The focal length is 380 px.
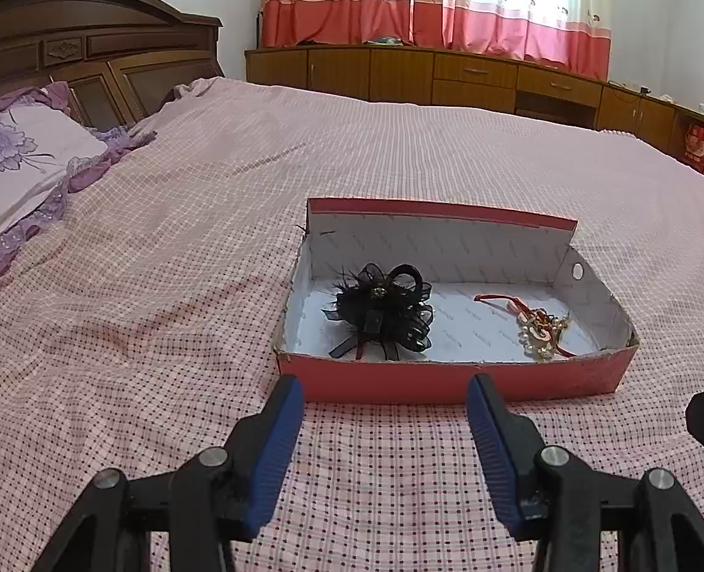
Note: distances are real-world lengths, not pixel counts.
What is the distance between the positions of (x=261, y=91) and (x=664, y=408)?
130.7cm

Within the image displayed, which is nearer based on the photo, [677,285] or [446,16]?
[677,285]

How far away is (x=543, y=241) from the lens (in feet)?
1.14

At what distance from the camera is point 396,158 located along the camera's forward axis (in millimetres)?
702

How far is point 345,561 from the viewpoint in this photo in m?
0.16

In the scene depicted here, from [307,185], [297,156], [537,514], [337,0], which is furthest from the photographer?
[337,0]

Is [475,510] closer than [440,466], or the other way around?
[475,510]

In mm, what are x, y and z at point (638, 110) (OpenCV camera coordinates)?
(1798, -1149, 1697)

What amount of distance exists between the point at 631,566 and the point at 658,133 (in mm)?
2623

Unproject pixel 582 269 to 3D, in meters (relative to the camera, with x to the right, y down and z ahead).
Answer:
(0.232, -0.018, 0.329)

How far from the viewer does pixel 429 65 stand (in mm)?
1912

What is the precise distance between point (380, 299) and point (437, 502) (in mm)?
152

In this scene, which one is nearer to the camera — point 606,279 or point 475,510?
point 475,510

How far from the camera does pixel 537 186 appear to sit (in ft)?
1.96

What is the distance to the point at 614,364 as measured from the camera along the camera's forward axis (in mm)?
231

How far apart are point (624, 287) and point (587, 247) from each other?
3.49 inches

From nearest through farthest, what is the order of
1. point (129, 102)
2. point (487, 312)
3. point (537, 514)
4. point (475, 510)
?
point (537, 514) → point (475, 510) → point (487, 312) → point (129, 102)

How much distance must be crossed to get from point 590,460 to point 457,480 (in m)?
0.10

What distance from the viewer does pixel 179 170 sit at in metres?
0.63

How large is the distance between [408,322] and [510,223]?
0.15 metres

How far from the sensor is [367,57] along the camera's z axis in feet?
6.32

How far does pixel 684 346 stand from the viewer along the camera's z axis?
10.73 inches

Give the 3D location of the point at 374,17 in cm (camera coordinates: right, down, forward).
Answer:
(10.4, -170.1, 194.7)
